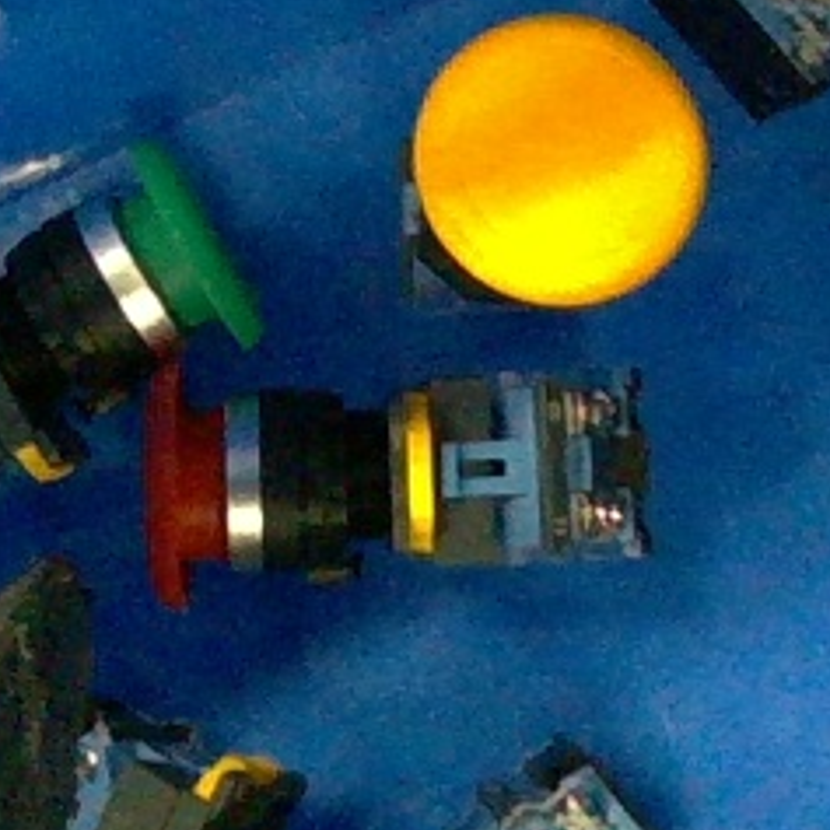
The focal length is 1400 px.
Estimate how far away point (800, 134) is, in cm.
26.8
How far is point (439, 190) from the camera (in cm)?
17.9
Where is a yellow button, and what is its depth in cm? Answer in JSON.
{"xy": [562, 134], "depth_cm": 18.1}
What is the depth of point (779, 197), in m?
0.266
